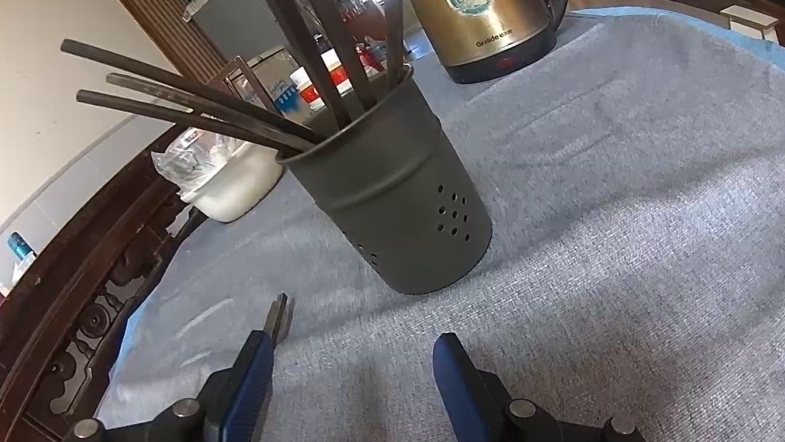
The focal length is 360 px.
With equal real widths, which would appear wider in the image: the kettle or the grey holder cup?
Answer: the grey holder cup
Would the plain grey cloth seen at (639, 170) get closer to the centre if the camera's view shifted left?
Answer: no
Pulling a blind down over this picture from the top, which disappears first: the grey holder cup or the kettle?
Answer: the kettle
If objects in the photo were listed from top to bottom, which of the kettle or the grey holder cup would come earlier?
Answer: the kettle
